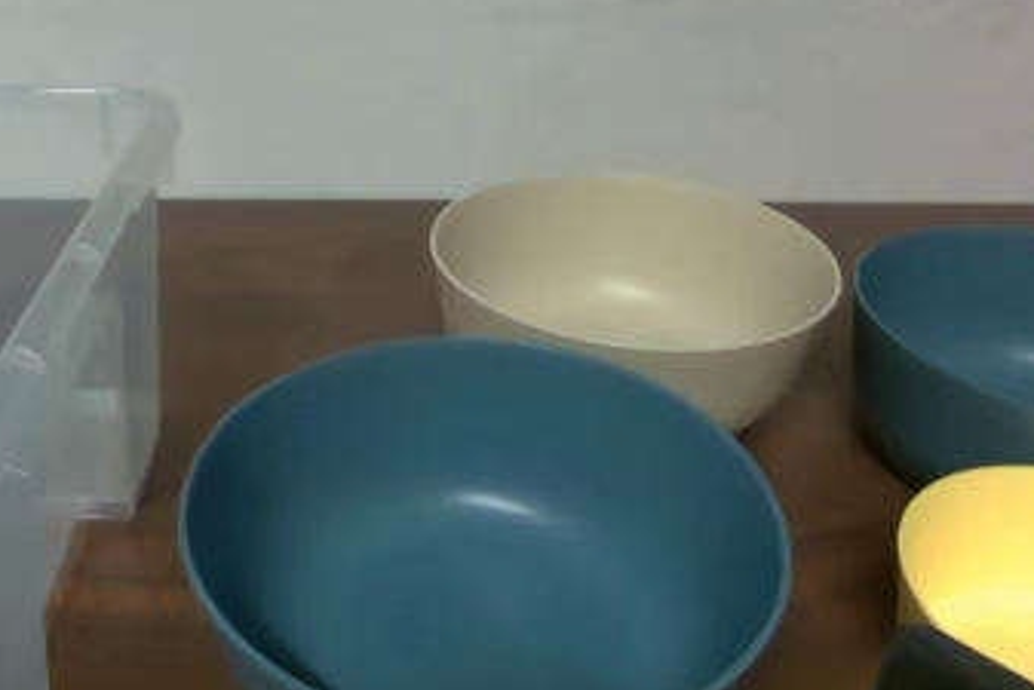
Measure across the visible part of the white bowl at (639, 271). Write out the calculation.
Real span ≈ 16.1 cm
Opposite edges: (445, 210), (810, 338)
Span in pixels = √((810 - 445)² + (338 - 210)²) = 387 px
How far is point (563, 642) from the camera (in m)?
0.315
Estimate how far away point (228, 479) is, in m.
0.301
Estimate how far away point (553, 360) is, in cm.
34.3
